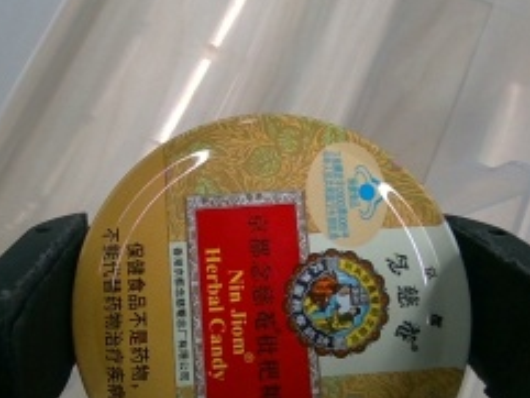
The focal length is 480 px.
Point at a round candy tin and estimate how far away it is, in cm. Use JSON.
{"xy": [273, 295], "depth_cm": 7.9}
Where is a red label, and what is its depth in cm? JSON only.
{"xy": [256, 363], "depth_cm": 7.8}
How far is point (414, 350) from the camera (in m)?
0.08
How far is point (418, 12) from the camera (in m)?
0.23
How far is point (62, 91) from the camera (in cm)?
22.7
